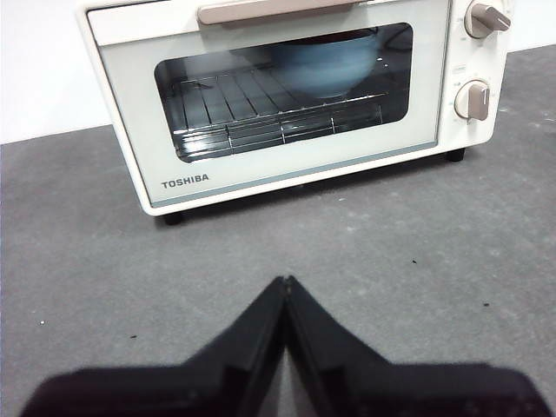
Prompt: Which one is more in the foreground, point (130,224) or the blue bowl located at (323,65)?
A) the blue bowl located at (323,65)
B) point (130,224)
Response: A

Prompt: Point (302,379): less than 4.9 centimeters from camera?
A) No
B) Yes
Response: A

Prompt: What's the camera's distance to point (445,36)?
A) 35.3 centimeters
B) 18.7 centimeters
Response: A

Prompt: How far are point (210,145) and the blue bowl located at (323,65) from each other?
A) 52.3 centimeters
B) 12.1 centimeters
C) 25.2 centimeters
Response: B

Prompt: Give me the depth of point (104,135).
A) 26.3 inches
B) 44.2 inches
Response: A

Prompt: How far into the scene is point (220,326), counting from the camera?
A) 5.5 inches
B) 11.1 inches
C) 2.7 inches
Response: B

